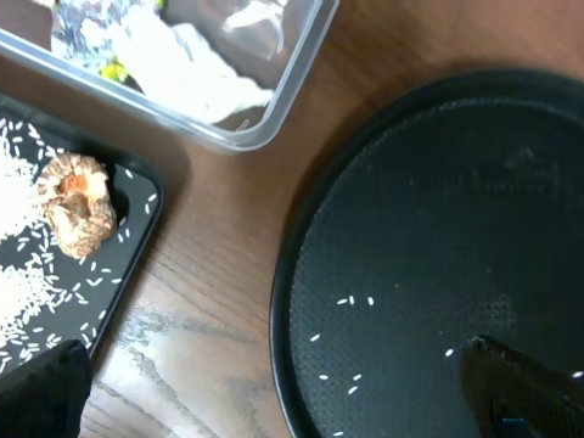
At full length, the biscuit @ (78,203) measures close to 6.7 centimetres.
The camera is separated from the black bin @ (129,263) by 26.1 centimetres.
